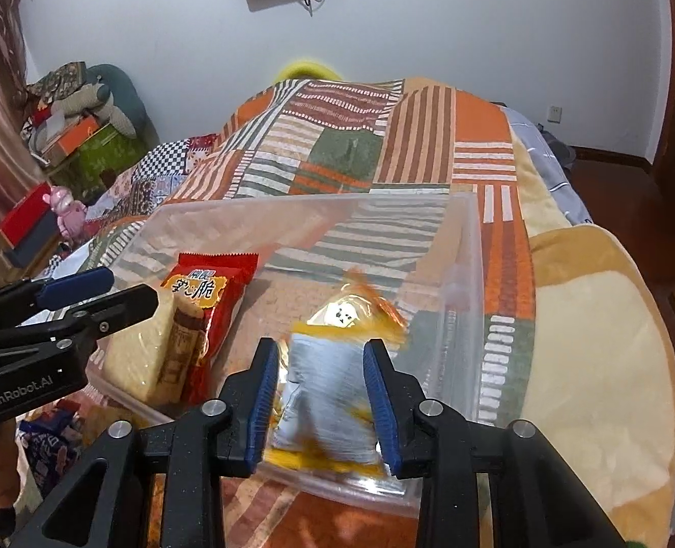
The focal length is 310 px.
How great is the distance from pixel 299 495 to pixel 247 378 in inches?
4.14

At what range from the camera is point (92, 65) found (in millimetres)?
1056

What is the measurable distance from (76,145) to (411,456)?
1.676 meters

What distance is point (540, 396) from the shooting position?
0.144m

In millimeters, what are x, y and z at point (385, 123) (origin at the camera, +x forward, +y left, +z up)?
(511, -88, 267)

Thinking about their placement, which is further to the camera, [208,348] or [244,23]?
[244,23]

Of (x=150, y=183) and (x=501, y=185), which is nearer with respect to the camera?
(x=501, y=185)

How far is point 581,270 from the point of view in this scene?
181 millimetres

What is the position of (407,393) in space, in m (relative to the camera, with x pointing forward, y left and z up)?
(0.086, -0.021, -0.035)

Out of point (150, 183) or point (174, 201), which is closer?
point (174, 201)

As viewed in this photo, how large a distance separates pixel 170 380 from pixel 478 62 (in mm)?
1572

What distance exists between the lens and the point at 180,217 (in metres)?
0.341

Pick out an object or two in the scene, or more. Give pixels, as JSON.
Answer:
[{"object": "blurred yellow-and-grey foil packet", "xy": [326, 393]}]

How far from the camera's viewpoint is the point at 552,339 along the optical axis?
0.159 meters

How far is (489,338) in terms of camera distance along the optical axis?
6.86 inches

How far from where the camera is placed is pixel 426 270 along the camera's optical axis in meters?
0.226

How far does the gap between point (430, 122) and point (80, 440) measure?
62.6 centimetres

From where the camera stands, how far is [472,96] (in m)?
0.505
